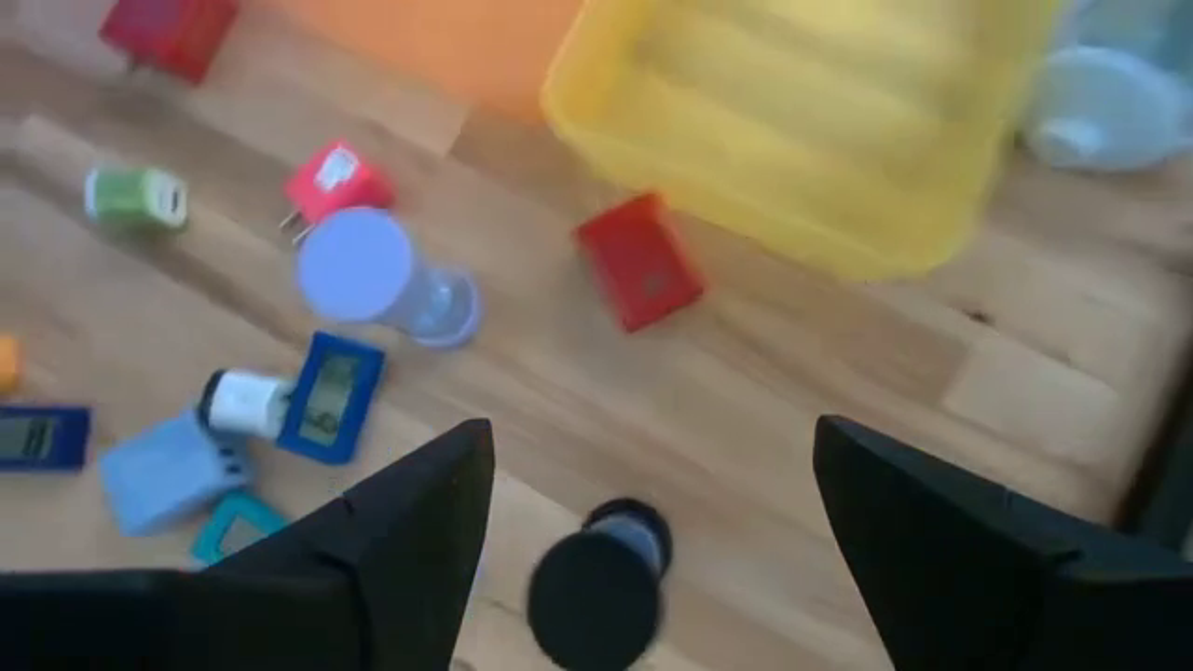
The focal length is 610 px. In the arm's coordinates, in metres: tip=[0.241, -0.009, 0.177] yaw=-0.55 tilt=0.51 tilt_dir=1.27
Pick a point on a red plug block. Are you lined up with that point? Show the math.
Red plug block: pixel (653, 286)
Going straight down, the gripper lands at: (682, 424)
Offset right in the picture ≈ -0.012 m
Offset up in the picture ≈ 0.064 m
Picture right, in the arm's axes = (cos(yaw), sin(yaw)) = (cos(-0.55), sin(-0.55)) = (0.853, -0.523)
Picture up, in the arm's axes = (-sin(yaw), cos(yaw)) = (0.523, 0.853)
Move = offset right * picture right + offset up * picture up = -0.012 * (0.853, -0.523) + 0.064 * (0.523, 0.853) = (0.023, 0.061) m
Goal = tip + move = (0.241, -0.009) + (0.023, 0.061) = (0.264, 0.052) m
Length of the move = sqrt(0.023^2 + 0.061^2) = 0.065 m
Lined up (within 0.02 m)? 0.065 >= 0.02, so no
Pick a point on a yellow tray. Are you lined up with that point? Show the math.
Yellow tray: pixel (809, 114)
Going straight down, the gripper lands at: (682, 424)
Offset right in the picture ≈ 0.069 m
Offset up in the picture ≈ 0.163 m
Picture right, in the arm's axes = (cos(yaw), sin(yaw)) = (cos(-0.55), sin(-0.55)) = (0.853, -0.523)
Picture up, in the arm's axes = (-sin(yaw), cos(yaw)) = (0.523, 0.853)
Move = offset right * picture right + offset up * picture up = 0.069 * (0.853, -0.523) + 0.163 * (0.523, 0.853) = (0.144, 0.103) m
Goal = tip + move = (0.241, -0.009) + (0.144, 0.103) = (0.385, 0.094) m
Length of the move = sqrt(0.144^2 + 0.103^2) = 0.177 m
Lined up (within 0.02 m)? 0.177 >= 0.02, so no
